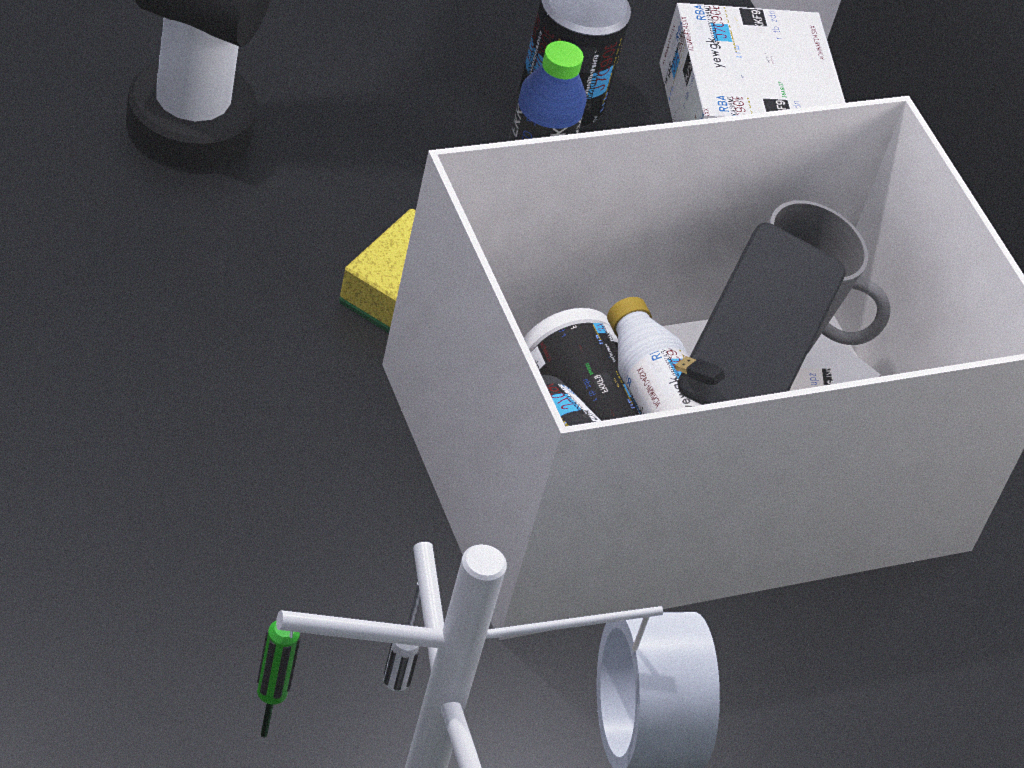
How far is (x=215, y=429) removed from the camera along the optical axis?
184.4 cm

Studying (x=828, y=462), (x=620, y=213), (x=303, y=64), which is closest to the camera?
(x=828, y=462)

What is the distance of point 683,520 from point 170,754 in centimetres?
37.6

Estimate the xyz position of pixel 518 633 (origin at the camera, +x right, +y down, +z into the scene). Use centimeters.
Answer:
(0.4, 14.1, 144.1)

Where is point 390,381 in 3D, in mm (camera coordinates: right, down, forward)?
(-90, -2, 1904)

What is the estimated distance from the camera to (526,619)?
1.76m

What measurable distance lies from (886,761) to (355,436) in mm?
445

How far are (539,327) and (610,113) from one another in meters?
0.34

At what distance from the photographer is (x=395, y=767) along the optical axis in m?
1.68

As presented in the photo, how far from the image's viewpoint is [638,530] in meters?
1.72

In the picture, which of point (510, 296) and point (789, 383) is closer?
point (789, 383)

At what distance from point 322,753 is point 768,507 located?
34.8cm

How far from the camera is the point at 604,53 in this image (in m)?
2.08

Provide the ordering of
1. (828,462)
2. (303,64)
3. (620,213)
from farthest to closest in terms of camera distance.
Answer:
(303,64), (620,213), (828,462)

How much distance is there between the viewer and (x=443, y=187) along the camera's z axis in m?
1.74

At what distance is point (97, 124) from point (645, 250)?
1.503ft

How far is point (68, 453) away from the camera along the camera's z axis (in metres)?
1.80

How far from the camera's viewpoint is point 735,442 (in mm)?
1681

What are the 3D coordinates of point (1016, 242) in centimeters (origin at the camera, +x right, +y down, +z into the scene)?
(49.1, -13.8, 248.9)

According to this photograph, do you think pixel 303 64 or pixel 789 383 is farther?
pixel 303 64

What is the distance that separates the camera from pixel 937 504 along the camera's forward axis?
1832 mm

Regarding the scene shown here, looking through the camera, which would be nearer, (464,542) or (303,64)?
(464,542)

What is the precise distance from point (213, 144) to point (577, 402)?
1.351 ft
